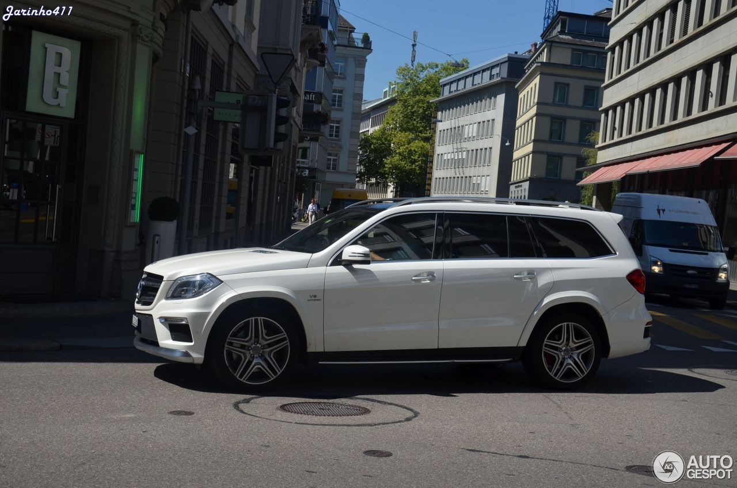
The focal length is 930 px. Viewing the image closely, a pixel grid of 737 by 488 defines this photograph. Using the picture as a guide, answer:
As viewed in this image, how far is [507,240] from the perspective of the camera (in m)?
8.45

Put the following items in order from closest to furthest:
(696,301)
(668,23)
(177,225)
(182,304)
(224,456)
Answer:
(224,456) → (182,304) → (177,225) → (696,301) → (668,23)

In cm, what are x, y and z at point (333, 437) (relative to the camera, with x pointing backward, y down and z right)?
(-625, 130, -23)

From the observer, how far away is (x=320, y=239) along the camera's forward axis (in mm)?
8195

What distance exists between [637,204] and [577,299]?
1501cm

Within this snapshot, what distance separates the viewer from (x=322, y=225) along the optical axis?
8633 mm

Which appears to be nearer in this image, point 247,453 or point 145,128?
point 247,453

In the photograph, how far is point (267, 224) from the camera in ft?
119

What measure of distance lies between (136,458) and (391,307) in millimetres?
3039

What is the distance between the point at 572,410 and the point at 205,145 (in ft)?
46.1

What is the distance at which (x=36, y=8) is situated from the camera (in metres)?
11.9

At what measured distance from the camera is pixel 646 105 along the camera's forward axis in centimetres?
4731

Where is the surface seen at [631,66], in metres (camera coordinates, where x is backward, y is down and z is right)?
(-50.69, -9.72, 14.41)

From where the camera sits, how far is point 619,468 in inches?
232

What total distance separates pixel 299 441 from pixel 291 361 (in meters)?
1.67

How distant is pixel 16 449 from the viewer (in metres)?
5.41

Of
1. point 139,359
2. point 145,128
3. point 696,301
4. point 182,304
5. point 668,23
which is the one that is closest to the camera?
point 182,304

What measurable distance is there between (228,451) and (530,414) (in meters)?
2.80

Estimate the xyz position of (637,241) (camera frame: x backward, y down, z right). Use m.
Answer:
(-22.14, -0.05, 6.43)

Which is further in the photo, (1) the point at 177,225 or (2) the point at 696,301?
(2) the point at 696,301

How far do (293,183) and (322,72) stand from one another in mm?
24155

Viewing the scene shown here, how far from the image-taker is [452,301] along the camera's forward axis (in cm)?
806

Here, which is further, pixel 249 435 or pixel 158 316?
pixel 158 316
